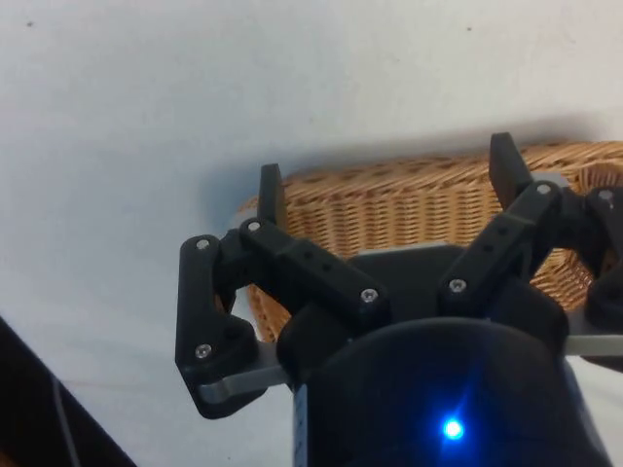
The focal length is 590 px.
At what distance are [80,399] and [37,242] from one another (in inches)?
9.54

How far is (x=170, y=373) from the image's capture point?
2.093 ft

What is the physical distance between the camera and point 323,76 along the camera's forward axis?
0.403m

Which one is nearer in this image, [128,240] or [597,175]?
[597,175]

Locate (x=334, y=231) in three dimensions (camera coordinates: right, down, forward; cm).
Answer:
(1.7, -1.1, 48.5)

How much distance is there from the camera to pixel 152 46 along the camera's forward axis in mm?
385

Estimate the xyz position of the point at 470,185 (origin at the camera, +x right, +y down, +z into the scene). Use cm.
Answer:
(10.6, -4.0, 39.8)

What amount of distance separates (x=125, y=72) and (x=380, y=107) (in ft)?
0.574

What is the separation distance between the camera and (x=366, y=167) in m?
0.447

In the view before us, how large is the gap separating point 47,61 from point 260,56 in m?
0.139

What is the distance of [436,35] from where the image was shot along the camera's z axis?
386 millimetres

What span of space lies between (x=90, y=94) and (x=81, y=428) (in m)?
0.453

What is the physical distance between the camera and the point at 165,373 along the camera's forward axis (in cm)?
63.8

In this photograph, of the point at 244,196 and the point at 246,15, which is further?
the point at 244,196

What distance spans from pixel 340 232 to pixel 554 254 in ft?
0.631

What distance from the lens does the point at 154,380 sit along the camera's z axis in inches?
25.46

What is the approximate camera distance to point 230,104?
1.362 feet

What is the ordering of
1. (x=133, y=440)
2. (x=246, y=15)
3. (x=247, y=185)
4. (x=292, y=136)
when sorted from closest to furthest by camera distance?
(x=246, y=15) → (x=292, y=136) → (x=247, y=185) → (x=133, y=440)

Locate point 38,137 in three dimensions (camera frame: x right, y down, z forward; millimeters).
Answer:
(-198, -77, 429)

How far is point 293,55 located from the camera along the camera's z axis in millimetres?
392

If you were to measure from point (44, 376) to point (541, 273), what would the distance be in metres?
0.528

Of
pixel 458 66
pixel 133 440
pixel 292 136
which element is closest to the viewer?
pixel 458 66

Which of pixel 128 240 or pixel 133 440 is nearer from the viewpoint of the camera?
pixel 128 240
